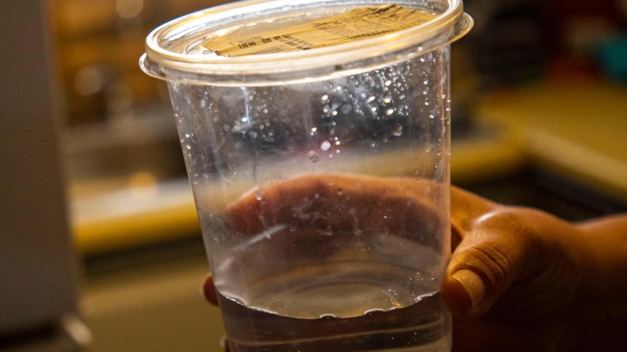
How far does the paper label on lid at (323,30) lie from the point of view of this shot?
47.0 centimetres
